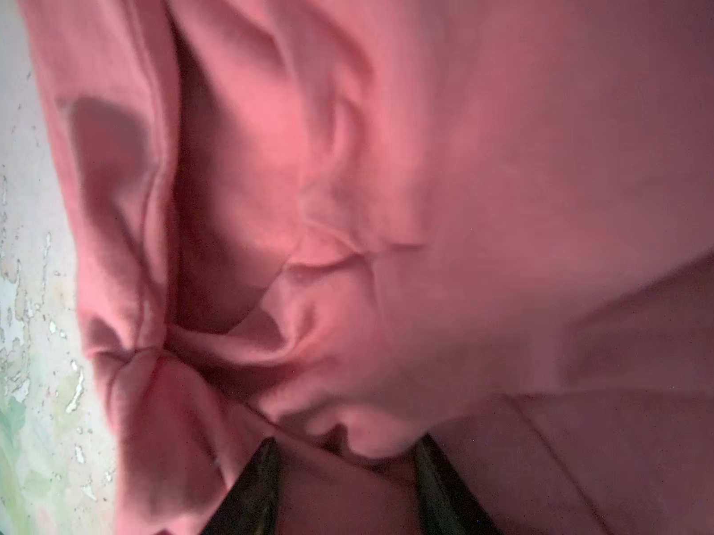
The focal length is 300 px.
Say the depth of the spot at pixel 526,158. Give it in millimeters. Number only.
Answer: 73
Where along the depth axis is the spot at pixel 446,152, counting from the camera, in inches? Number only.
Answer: 3.0
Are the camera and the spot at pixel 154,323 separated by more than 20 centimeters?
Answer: no
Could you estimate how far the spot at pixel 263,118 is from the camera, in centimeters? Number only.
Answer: 8.5
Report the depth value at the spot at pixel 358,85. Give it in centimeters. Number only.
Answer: 7.7
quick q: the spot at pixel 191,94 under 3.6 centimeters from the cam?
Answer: no
